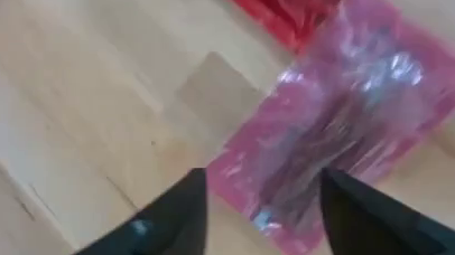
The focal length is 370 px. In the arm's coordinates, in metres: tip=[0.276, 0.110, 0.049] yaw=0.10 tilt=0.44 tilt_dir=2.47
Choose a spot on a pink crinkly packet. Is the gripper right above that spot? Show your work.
Pink crinkly packet: at (347, 133)
Where the gripper would land: (305, 160)
Gap right in the image ≈ 0.018 m
Gap up in the image ≈ 0.012 m
Image right, in the arm's axes = (cos(yaw), sin(yaw)) = (cos(0.10), sin(0.10)) = (0.995, 0.100)
Image up, in the arm's axes = (-sin(yaw), cos(yaw)) = (-0.100, 0.995)
Move = gap right · image right + gap up · image up = 0.018 · (0.995, 0.100) + 0.012 · (-0.100, 0.995) = (0.017, 0.014) m
Target = tip + move = (0.276, 0.110) + (0.017, 0.014) = (0.293, 0.124) m
Distance to move = √(0.017² + 0.014²) = 0.022 m
Lined up (within 0.02 m)? 0.022 ≥ 0.02, so no
